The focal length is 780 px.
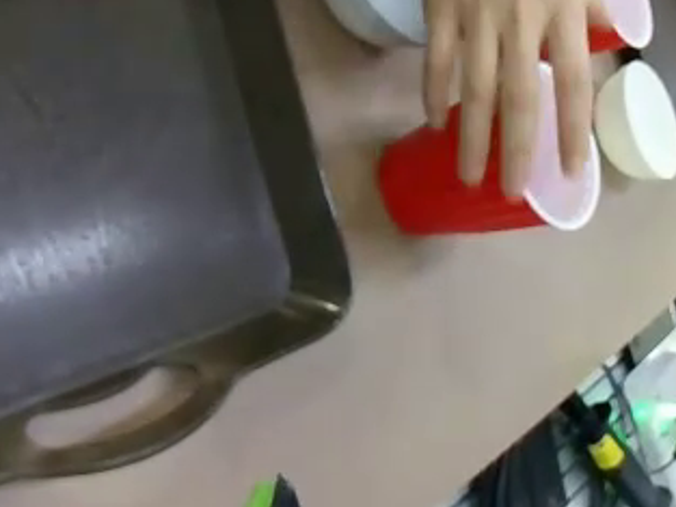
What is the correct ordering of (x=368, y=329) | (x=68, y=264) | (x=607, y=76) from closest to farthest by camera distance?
(x=68, y=264), (x=368, y=329), (x=607, y=76)

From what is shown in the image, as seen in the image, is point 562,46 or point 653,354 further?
point 653,354

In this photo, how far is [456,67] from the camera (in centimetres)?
37.9

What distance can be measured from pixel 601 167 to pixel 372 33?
306 mm

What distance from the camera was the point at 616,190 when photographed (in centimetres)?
66.3

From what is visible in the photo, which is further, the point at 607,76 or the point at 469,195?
the point at 607,76

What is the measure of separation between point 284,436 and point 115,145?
0.165 m

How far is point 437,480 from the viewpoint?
45.4 cm

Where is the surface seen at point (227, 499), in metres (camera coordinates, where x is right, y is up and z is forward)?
(-0.056, -0.119, 0.368)

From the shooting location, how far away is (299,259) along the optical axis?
411mm

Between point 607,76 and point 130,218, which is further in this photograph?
point 607,76

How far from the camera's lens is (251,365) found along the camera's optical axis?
0.362 metres

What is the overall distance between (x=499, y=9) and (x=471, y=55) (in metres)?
0.026

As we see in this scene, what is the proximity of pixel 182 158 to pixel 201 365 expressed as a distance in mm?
99

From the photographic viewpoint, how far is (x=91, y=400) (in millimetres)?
324

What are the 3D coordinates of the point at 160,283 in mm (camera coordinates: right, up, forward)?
(-82, -15, 356)

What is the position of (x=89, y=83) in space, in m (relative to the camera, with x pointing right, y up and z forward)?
(-0.115, 0.075, 0.340)

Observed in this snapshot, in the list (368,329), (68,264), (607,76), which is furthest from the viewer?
(607,76)

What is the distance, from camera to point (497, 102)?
378 mm

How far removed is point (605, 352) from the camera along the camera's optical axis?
23.55 inches

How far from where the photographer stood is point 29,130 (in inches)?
12.43

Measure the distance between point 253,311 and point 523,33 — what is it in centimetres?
19.0
